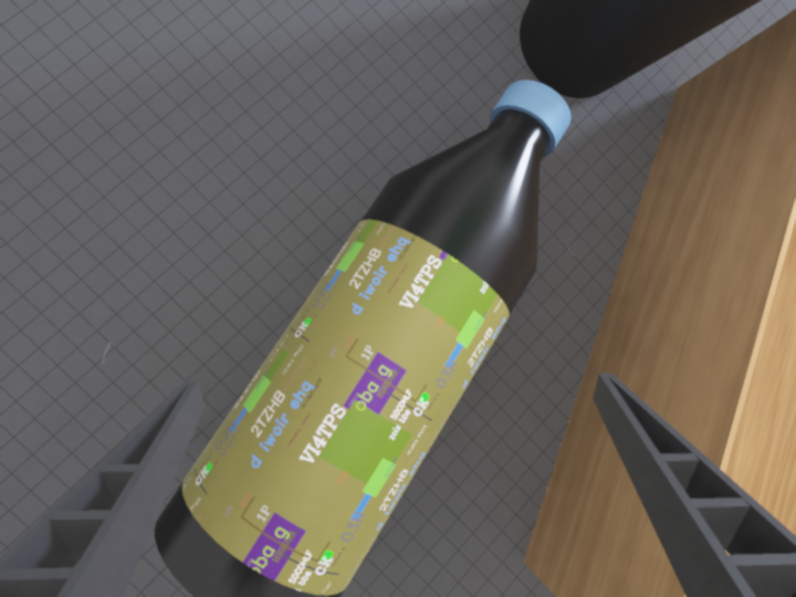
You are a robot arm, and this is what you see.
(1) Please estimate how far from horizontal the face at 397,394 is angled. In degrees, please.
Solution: approx. 10 deg
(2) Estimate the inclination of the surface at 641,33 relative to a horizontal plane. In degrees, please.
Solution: approx. 83 deg
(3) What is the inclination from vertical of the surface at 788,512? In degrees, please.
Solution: approx. 90 deg
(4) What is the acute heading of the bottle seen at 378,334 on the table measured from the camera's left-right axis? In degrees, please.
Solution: approx. 57 deg
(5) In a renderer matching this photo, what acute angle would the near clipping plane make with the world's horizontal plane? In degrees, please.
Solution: approx. 11 deg
